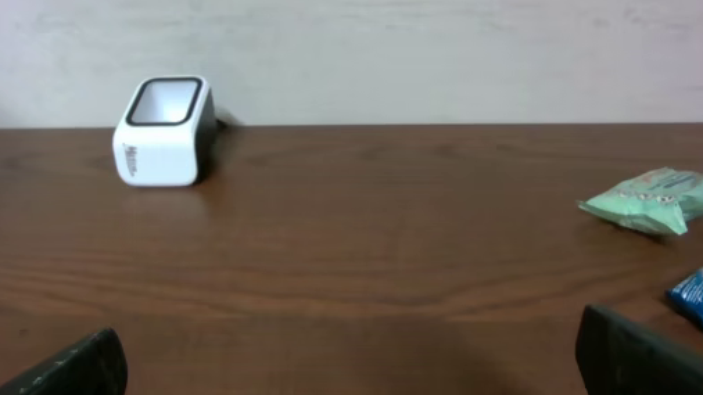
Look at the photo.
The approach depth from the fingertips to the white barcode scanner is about 362 millimeters.
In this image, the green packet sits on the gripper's right.
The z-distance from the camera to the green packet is 370 millimeters.
